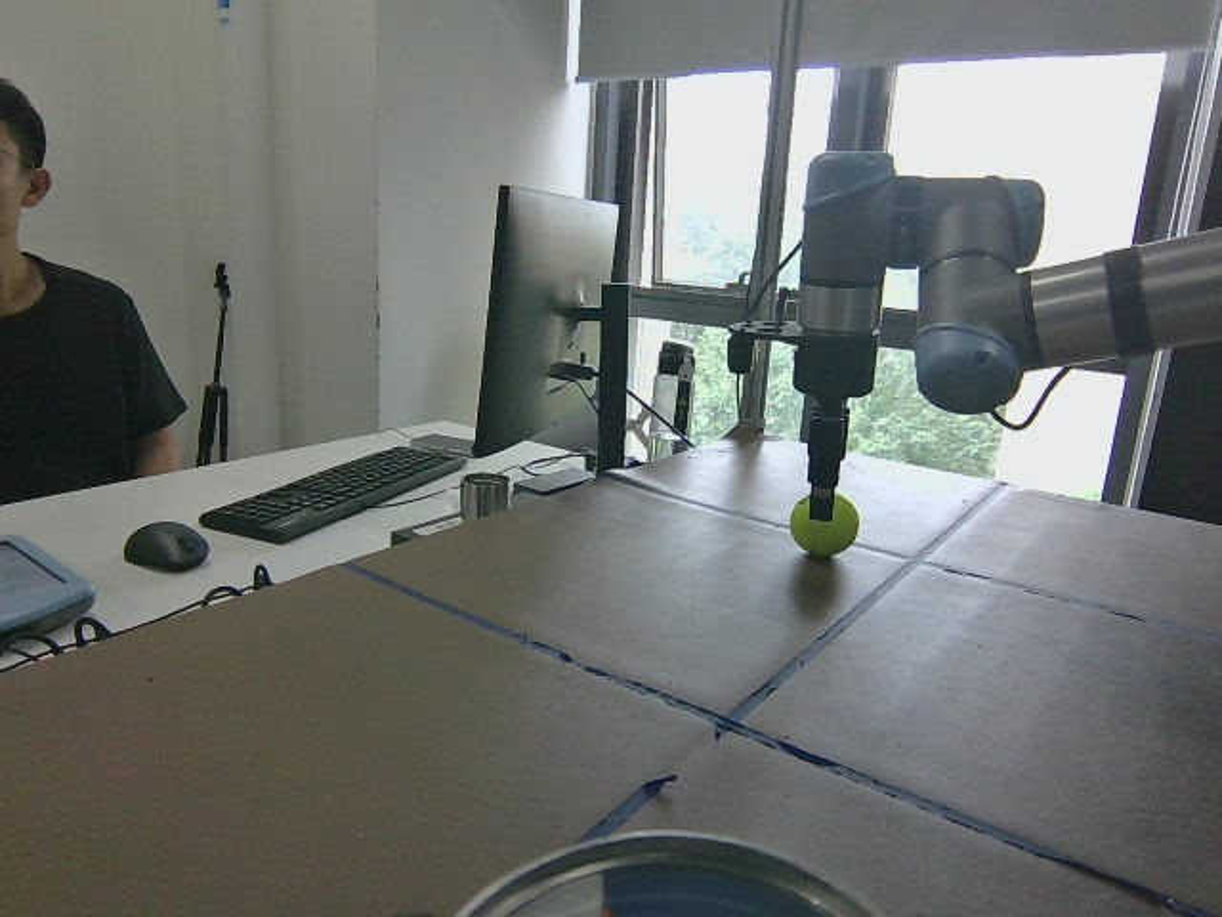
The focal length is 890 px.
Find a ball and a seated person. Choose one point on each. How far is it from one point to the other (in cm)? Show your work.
Ball: at (831, 530), depth ≈ 87.3 cm
Seated person: at (56, 381), depth ≈ 130.3 cm
Offset in the image plane ≈ 105.0 cm
Depth offset = 130.3 − 87.3 = 43.0 cm
Distance = √(offset in the image plane² + depth offset²) = √(105.0² + 43.0²) = 113.5 cm
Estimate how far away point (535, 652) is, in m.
0.666
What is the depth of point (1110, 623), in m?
0.776
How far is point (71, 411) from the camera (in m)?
1.326
